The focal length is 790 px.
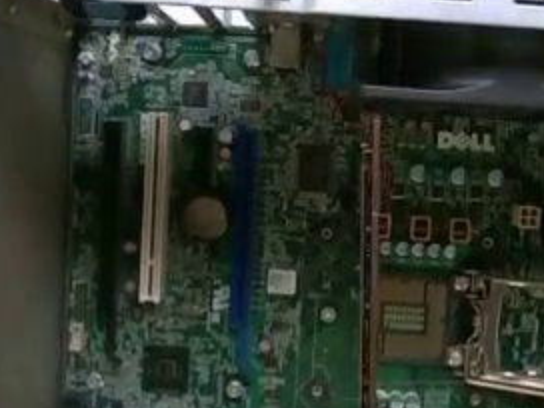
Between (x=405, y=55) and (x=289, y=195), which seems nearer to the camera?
(x=405, y=55)

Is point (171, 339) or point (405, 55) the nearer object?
point (405, 55)

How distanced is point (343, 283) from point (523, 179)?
96 mm

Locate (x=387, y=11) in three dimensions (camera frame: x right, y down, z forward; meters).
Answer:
(0.030, -0.050, 0.204)

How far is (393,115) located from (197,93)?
0.091m

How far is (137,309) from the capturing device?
0.375 metres

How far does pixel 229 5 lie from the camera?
206 millimetres

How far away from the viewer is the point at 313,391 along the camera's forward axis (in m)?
0.373

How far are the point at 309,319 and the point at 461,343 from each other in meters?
0.072

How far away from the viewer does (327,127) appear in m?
0.364

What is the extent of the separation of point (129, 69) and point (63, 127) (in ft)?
0.132

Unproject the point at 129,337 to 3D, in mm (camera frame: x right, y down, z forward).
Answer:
(-67, 63, 376)

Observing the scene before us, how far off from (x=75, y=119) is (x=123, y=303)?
0.088 meters

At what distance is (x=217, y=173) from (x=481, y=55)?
0.171m

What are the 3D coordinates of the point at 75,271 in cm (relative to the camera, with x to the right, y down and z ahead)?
(-9.2, 3.1, 37.5)

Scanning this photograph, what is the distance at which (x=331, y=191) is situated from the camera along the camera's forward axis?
0.366m

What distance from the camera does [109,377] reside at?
0.378 m

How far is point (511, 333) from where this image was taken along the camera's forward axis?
36.6 centimetres

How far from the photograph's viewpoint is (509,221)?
0.362 m

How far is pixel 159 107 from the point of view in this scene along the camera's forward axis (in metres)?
0.367
